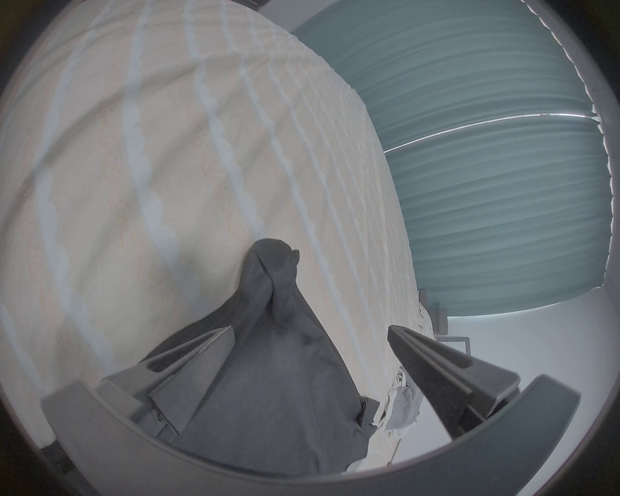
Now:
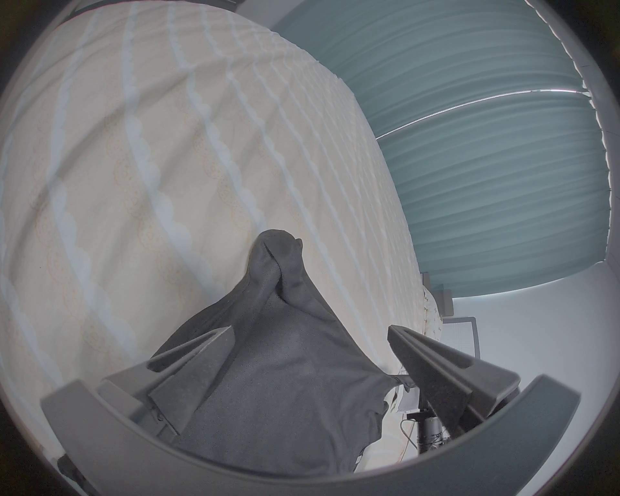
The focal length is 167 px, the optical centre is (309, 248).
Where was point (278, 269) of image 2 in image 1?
[270, 284]
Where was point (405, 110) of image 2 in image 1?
[415, 126]
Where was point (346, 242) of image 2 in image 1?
[348, 257]
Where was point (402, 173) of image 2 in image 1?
[406, 189]
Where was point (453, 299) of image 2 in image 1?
[449, 318]
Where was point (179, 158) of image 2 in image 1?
[176, 153]
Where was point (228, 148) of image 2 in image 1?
[231, 147]
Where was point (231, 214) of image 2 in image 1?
[227, 220]
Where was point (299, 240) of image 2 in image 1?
[297, 252]
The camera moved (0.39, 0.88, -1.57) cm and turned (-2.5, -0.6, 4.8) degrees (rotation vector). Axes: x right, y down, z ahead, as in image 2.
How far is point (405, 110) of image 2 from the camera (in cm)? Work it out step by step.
In image 1: (415, 126)
Lens distortion: too large to triangulate
Estimated depth ≈ 91.2 cm
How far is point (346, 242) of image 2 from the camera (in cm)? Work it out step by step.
In image 1: (348, 257)
Lens distortion: small
Without the rotation = (348, 257) rotated by (2.5, 0.6, -4.8) degrees = (350, 246)
Parallax in x = 350 − 346 = 4 px, too small to triangulate
Estimated depth ≈ 30.3 cm
